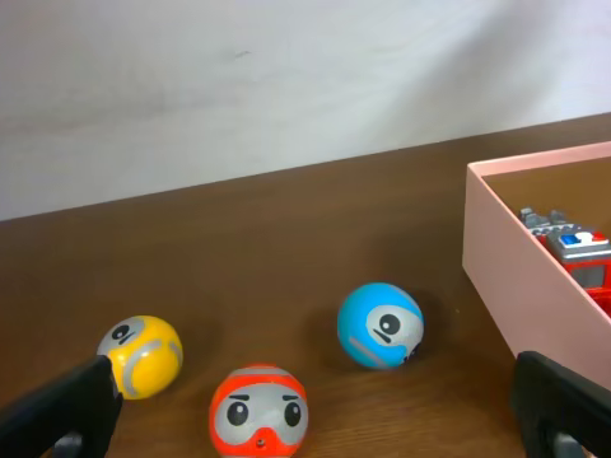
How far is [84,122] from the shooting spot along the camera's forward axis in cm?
56.7

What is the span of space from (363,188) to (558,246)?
0.288 metres

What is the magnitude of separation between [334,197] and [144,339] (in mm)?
300

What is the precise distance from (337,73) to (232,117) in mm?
156

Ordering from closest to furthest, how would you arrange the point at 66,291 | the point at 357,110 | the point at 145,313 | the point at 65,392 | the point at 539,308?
the point at 65,392, the point at 539,308, the point at 145,313, the point at 66,291, the point at 357,110

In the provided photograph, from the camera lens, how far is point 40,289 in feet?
1.502

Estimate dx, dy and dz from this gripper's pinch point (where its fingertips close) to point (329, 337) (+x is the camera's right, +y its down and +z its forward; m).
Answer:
(0.017, 0.052, 0.232)

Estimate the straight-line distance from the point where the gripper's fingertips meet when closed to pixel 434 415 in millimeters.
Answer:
199

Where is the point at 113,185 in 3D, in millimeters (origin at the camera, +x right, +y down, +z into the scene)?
(-281, -65, 614)

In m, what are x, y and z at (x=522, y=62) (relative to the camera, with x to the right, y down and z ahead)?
(0.300, -0.230, 0.558)

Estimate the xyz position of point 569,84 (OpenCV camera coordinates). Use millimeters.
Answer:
(379, -208, 576)

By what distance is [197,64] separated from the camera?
539mm

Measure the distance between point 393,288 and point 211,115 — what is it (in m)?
0.397

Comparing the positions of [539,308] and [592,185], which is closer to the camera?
[539,308]

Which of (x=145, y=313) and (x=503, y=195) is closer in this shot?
(x=503, y=195)

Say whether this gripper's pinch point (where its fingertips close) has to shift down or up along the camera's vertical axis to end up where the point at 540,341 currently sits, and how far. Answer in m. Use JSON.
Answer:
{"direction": "down", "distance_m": 0.034}

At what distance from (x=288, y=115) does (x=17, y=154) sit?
0.382 m

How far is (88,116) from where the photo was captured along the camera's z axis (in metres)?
0.563

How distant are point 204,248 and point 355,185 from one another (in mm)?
208

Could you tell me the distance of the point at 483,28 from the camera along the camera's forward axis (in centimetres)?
53.4

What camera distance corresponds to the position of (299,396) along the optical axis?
0.775ft

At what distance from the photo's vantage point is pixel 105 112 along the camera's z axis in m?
0.562

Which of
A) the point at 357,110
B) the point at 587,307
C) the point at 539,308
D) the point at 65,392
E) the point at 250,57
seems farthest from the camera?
the point at 357,110

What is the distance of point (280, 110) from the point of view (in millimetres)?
573

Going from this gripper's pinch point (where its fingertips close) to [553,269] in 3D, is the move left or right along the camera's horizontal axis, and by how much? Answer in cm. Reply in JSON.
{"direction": "right", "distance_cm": 13.1}

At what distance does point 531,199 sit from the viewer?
330 millimetres

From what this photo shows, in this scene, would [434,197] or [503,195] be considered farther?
[434,197]
